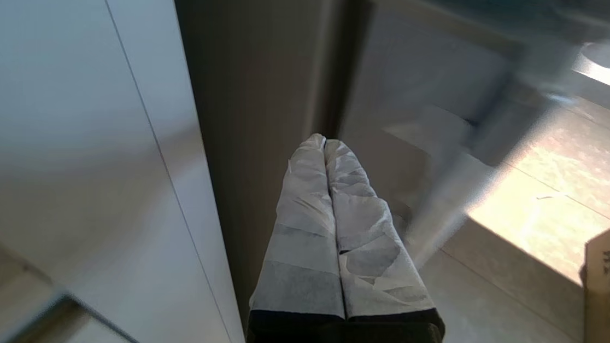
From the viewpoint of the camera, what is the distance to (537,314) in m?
1.23

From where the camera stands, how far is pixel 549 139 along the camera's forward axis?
1.72 m

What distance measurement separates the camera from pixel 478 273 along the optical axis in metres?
1.31

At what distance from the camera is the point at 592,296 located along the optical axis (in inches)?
47.21

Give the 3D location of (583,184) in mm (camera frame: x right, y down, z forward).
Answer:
(1203, 57, 1581)

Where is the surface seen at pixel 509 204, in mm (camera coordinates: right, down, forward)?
(838, 137, 1495)

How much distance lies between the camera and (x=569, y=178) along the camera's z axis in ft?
5.25

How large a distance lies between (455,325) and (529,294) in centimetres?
30.7

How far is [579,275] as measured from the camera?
1.32 metres

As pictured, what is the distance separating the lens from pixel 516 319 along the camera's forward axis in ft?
4.00

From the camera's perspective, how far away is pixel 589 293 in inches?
48.26

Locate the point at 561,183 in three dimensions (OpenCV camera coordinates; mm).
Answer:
(1107, 52, 1578)

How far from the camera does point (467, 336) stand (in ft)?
3.87
